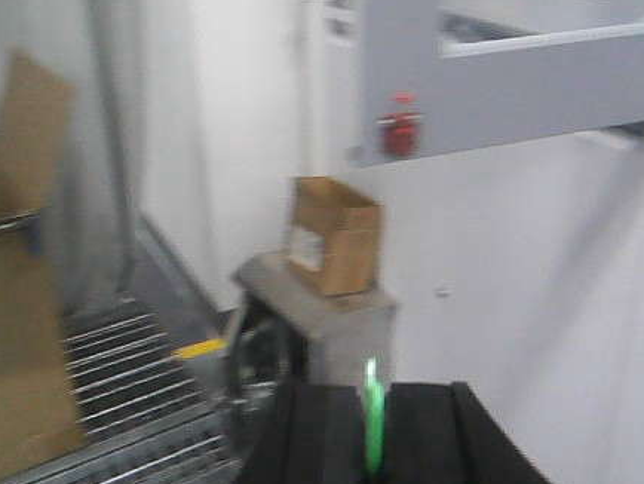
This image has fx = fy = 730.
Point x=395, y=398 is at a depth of 0.11 metres.
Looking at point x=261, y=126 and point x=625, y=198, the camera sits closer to point x=625, y=198.
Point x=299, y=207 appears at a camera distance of 1.54 metres.
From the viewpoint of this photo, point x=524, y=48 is 0.68 metres away.
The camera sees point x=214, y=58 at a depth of 1.66 metres.
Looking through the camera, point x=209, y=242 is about 1.86 metres away.
